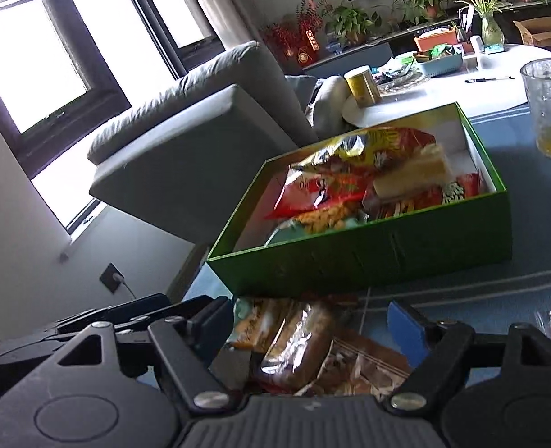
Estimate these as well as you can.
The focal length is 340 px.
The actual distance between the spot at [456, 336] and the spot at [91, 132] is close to 1.51 m.
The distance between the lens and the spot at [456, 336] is 0.08 m.
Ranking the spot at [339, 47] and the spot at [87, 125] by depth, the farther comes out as the spot at [339, 47].
